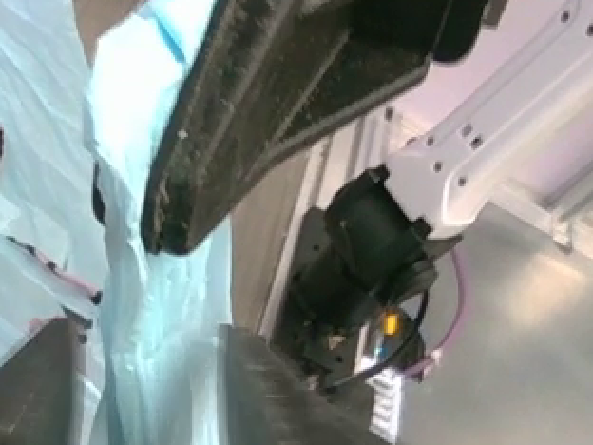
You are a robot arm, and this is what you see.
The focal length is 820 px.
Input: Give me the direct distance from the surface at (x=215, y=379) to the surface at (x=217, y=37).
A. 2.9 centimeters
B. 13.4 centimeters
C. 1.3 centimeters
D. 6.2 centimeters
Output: D. 6.2 centimeters
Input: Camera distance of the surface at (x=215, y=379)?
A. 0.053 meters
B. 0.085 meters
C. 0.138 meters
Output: C. 0.138 meters
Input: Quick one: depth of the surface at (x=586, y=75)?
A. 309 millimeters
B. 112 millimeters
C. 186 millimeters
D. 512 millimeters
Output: D. 512 millimeters
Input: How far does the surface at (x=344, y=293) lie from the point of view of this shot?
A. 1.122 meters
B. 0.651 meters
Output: B. 0.651 meters
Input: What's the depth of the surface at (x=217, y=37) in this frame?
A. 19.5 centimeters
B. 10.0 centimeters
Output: B. 10.0 centimeters
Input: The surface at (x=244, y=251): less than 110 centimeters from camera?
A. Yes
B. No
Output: A. Yes
